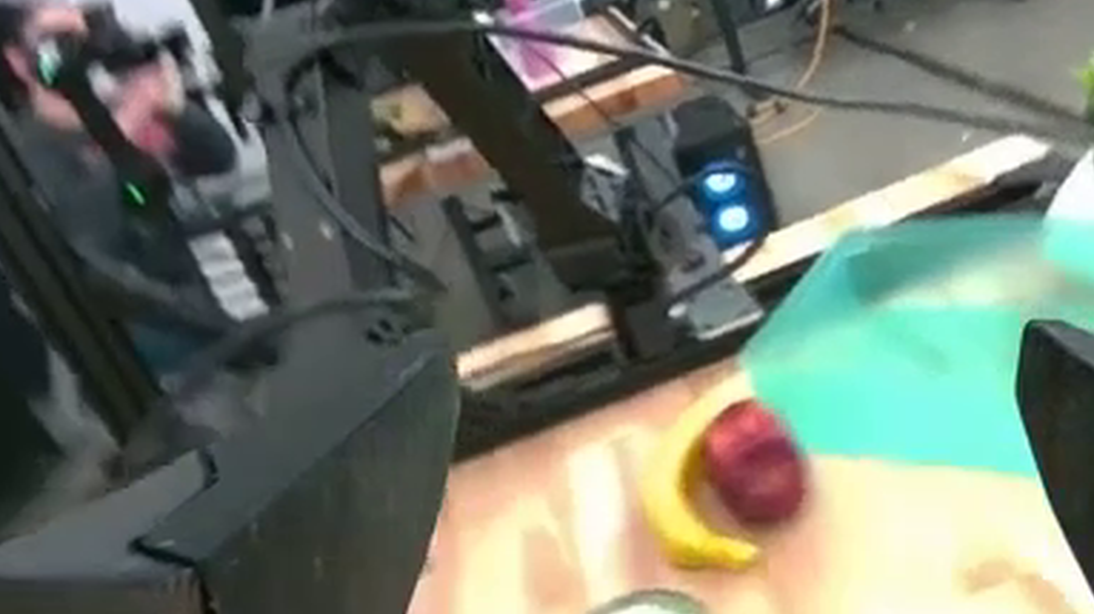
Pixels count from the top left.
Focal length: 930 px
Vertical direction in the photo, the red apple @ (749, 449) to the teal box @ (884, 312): up.
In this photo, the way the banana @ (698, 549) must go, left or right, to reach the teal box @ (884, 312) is right.
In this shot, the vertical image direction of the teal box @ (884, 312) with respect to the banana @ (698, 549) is up.
